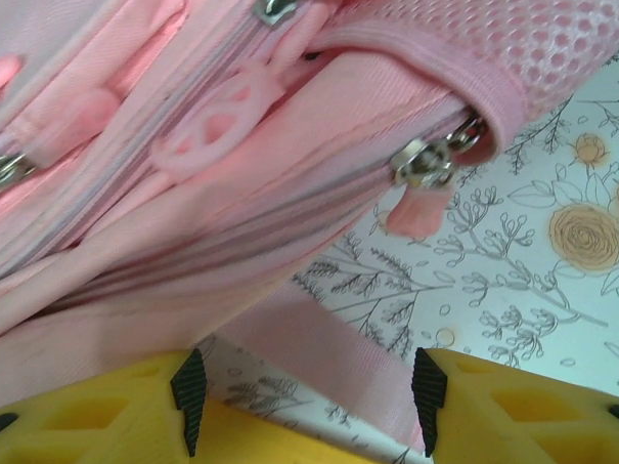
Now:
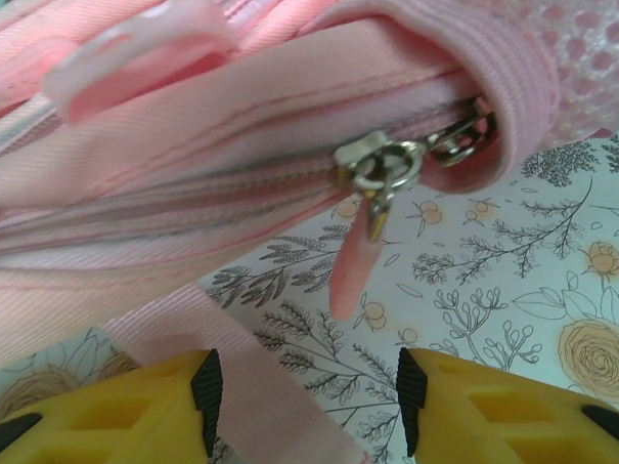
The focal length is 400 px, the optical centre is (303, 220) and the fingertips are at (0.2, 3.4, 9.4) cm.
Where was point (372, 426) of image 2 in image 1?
[394, 312]
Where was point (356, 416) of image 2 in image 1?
[380, 305]
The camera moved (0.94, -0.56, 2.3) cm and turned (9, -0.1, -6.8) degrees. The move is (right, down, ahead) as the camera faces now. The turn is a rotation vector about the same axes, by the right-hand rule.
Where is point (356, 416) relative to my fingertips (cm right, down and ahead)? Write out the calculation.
Same point in image 1: (380, 305)
Lens distortion: small
With the camera's turn undone = (380, 305) rotated by (-9, 0.1, 6.8) degrees = (370, 383)
Disparity in y = 383 - 416 = -33 px
Pixels from centre = 383 - 220 = 163 px
Depth = (focal length * move down - pixels from centre * move ahead) / disparity = (400 * (-0.56) - 163 * 2.3) / (-33) = (-224 - 374.9) / (-33) = -598.9 / (-33) = 18.1 cm
Right of the camera = (x - centre x) * depth / focal length = (356 - 303) * 18.1 / 400 = 2.4 cm
Down from the camera = (y - centre y) * depth / focal length = (416 - 220) * 18.1 / 400 = 8.9 cm
From the fingertips = (right, down, depth) - fingertips = (2.4, 8.9, 18.1) - (0.2, 3.4, 9.4) = (2.2, 5.5, 8.7) cm
Between the fingers? no
